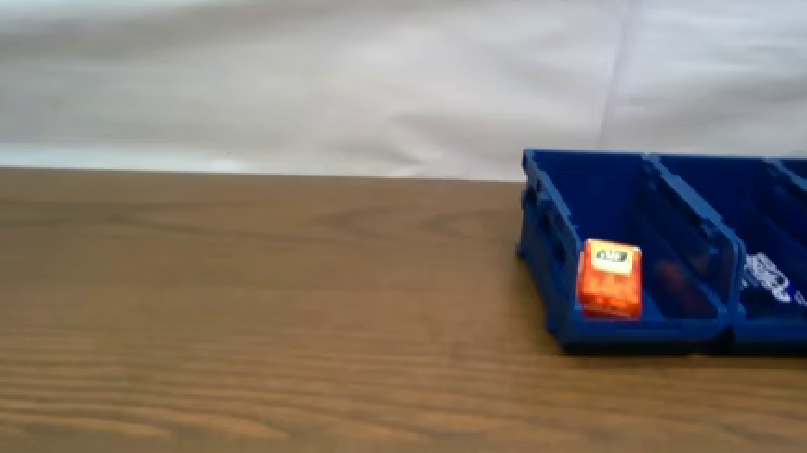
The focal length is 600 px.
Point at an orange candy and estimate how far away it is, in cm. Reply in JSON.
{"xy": [608, 260], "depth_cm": 39.7}
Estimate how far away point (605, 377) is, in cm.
37.4
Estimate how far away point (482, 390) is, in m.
0.36
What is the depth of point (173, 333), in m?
0.39
